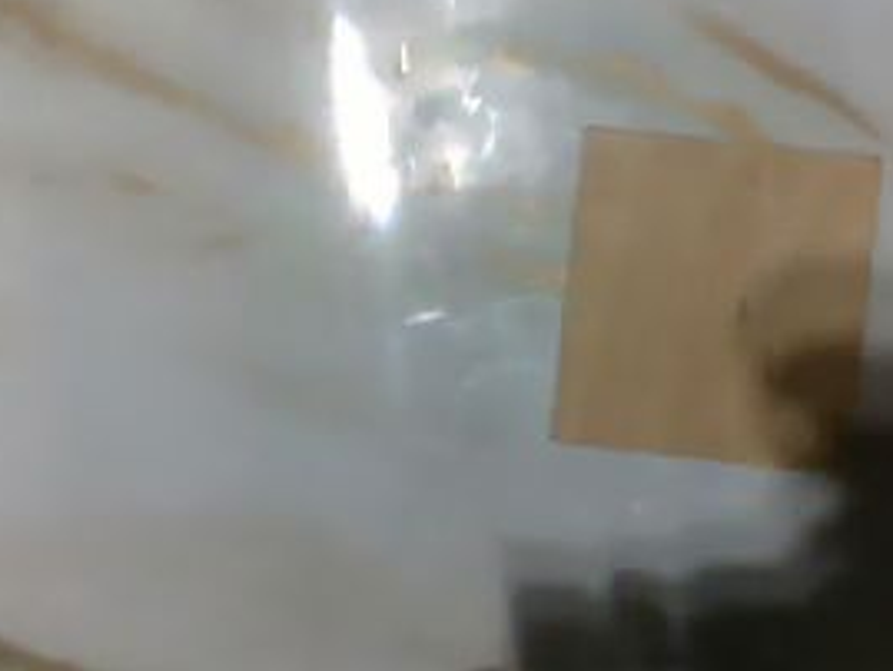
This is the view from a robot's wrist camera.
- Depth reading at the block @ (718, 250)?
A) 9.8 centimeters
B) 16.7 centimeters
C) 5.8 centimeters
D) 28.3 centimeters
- D) 28.3 centimeters
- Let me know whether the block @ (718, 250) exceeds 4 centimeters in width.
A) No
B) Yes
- B) Yes
